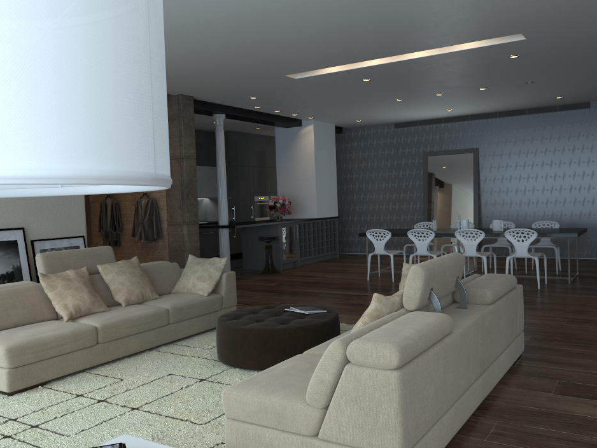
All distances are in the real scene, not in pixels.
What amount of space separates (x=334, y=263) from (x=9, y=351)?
26.8ft

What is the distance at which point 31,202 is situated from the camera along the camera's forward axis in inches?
256

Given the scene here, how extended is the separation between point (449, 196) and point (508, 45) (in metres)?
5.95

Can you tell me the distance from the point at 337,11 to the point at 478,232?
4251mm

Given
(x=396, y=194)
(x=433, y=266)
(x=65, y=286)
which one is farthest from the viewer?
(x=396, y=194)

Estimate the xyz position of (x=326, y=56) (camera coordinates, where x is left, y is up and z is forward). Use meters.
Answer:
(-0.32, 1.96, 6.56)

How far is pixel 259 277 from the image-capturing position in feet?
32.5

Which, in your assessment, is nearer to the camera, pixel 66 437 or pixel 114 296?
pixel 66 437

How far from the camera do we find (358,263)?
450 inches

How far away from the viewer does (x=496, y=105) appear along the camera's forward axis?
10.7m

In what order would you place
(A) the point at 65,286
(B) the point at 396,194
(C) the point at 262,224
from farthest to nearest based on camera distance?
(B) the point at 396,194 → (C) the point at 262,224 → (A) the point at 65,286

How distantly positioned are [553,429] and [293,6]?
3757mm

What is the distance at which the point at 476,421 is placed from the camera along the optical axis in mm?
3296

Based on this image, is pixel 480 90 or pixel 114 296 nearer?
pixel 114 296

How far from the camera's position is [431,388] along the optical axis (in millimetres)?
2697

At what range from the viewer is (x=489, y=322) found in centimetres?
362

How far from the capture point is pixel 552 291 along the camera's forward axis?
7460 mm

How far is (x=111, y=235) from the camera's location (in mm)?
9539

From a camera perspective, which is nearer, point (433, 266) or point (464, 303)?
point (433, 266)

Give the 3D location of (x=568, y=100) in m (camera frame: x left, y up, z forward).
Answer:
(-4.99, 2.29, 10.34)

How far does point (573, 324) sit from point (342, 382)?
3.97 meters

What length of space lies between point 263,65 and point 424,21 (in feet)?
7.44

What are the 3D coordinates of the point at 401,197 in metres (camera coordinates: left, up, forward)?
(-2.34, 0.60, 12.75)
